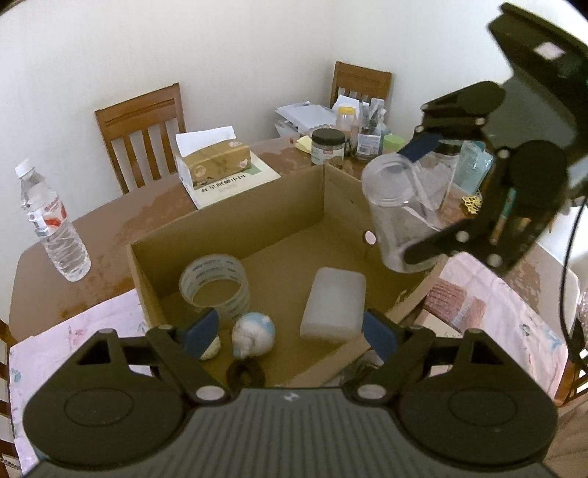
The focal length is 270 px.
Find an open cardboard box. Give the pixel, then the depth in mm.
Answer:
(235,224), 345 mm

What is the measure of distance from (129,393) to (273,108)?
1491 mm

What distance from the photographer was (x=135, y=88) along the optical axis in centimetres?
87.6

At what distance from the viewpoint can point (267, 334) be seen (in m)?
0.268

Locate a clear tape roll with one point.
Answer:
[215,285]

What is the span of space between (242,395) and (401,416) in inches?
1.43

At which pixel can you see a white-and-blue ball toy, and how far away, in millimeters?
(254,335), 262 millimeters

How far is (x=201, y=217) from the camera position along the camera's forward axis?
1.014 feet

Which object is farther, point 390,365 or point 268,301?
point 268,301

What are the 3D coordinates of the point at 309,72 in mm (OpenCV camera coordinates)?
(102, -967, 1290)

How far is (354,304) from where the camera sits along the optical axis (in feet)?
0.946

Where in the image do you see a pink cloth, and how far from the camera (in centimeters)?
[74, 342], 27.1 centimeters

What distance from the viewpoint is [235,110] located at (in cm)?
121.6

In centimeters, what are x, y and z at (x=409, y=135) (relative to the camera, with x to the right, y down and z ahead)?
(58.5, -55.1, 118.6)

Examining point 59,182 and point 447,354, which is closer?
point 447,354

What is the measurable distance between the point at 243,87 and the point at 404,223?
4.231ft

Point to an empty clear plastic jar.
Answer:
[400, 209]

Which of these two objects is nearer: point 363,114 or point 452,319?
point 452,319

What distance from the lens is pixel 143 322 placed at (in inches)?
12.18

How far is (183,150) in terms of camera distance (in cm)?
49.2

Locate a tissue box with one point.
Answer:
[215, 161]

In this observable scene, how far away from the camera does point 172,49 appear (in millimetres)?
859

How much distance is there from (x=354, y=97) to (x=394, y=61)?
0.338 metres
